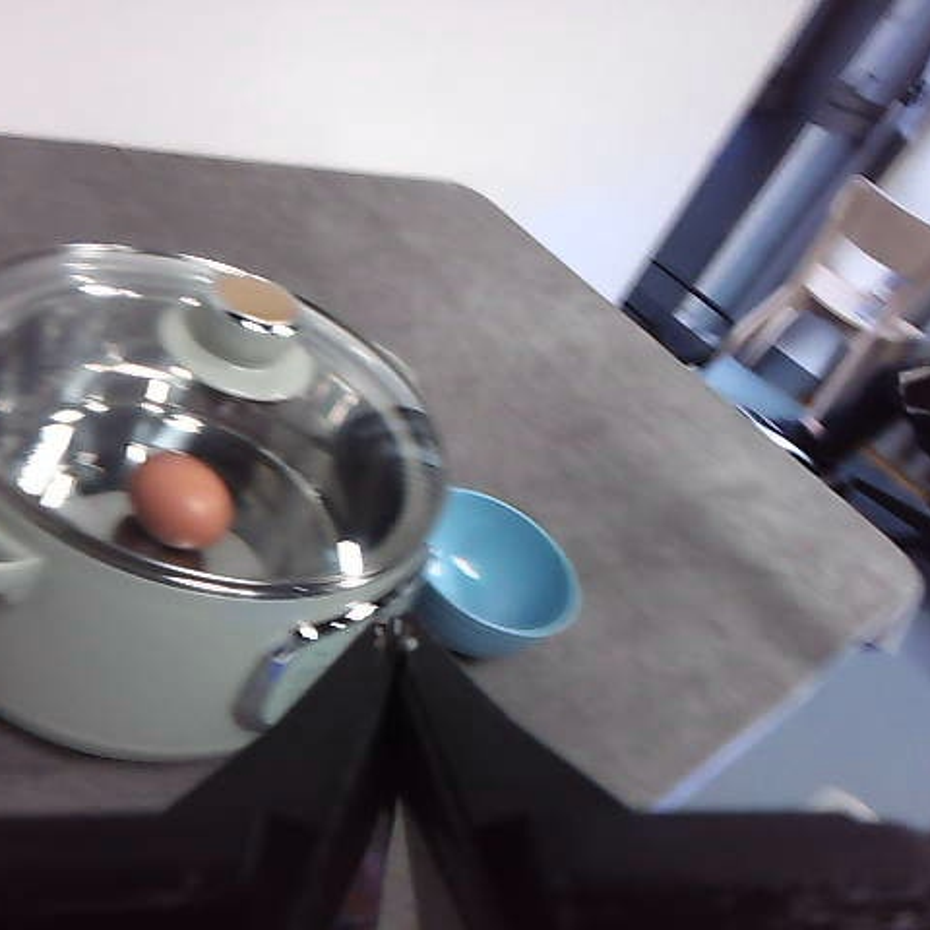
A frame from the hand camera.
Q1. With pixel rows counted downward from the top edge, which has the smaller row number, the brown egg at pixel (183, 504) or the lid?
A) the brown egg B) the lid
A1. B

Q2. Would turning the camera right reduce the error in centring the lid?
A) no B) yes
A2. A

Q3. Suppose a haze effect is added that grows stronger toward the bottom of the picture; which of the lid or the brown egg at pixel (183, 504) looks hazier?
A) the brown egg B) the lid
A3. A

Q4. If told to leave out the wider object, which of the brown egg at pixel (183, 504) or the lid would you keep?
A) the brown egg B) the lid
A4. A

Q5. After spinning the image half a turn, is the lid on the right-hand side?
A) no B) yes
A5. B

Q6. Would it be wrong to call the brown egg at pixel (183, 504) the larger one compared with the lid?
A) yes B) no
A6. A

